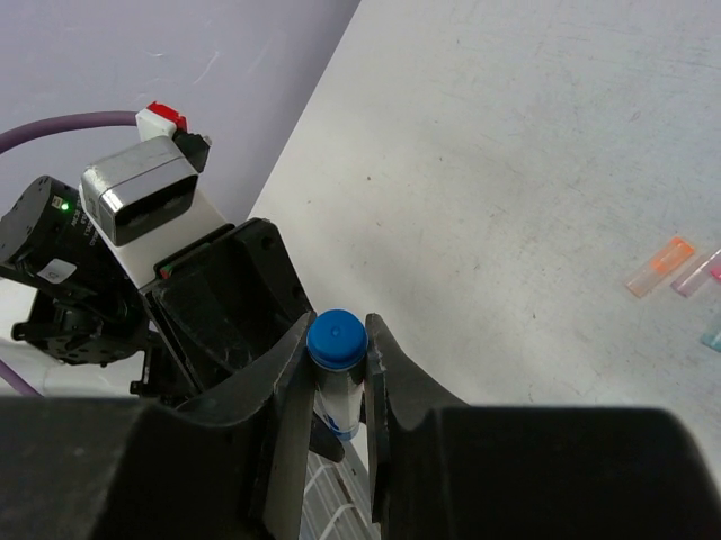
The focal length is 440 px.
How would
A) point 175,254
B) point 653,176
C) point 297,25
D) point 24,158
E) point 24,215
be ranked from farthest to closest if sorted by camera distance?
point 297,25
point 24,158
point 653,176
point 24,215
point 175,254

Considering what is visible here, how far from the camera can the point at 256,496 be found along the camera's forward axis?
0.204 ft

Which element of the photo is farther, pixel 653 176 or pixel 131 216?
pixel 653 176

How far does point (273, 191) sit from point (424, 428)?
0.70 meters

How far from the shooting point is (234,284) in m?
0.24

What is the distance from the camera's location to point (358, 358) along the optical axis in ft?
0.36

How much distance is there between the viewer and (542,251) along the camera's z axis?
32.3 centimetres

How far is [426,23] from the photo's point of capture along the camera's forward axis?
1.669ft

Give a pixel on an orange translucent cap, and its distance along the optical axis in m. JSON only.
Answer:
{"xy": [661, 267], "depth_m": 0.261}

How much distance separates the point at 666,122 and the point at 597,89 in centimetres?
6.2

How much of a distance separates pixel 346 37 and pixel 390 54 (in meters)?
0.14

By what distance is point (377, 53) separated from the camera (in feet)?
1.87

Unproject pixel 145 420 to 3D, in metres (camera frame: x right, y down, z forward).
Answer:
(-0.017, 0.011, 0.034)

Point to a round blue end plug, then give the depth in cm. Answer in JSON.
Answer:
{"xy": [336, 338], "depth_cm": 11.0}

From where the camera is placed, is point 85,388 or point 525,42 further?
point 85,388

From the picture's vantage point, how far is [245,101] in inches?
27.01

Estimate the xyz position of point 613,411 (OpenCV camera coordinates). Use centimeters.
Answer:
(2.0, 1.1, 3.5)

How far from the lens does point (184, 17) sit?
595 mm

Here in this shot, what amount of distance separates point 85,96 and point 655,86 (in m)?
0.65
